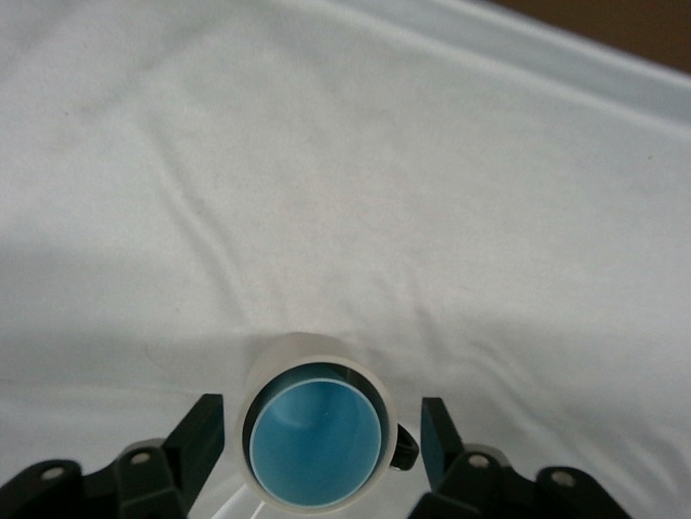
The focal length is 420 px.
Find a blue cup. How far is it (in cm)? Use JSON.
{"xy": [335, 443], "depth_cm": 26.9}
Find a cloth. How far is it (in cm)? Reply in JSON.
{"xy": [437, 184], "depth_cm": 33.6}
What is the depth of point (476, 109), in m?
0.340
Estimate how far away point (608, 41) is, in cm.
35.9
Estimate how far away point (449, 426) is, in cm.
13.2
